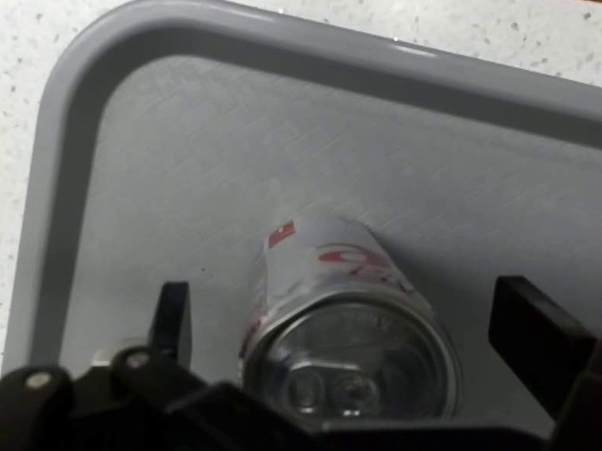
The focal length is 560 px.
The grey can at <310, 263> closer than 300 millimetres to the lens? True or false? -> True
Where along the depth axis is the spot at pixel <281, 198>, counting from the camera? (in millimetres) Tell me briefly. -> It's 236 millimetres away.
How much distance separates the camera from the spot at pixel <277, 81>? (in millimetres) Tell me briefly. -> Depth: 227 millimetres.
